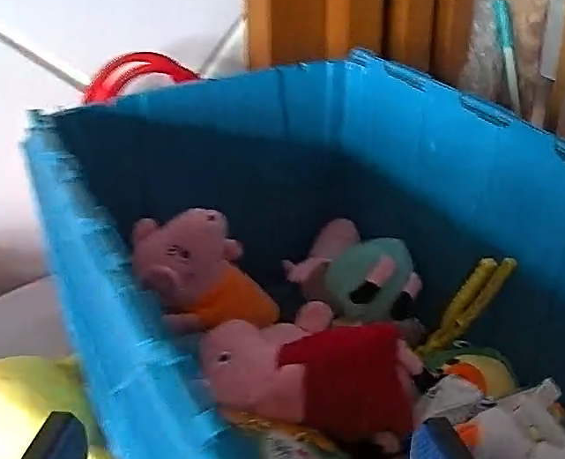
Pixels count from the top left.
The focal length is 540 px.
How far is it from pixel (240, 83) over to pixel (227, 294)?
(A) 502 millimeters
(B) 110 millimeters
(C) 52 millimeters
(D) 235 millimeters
(D)
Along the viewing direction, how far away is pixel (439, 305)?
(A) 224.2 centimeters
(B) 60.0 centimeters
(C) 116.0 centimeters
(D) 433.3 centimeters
(B)
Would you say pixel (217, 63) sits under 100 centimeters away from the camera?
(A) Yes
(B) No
(A)
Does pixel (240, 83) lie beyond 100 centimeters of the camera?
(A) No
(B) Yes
(A)
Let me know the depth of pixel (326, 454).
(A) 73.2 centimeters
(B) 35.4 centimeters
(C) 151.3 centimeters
(B)
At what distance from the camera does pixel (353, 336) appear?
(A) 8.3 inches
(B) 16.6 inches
(B)
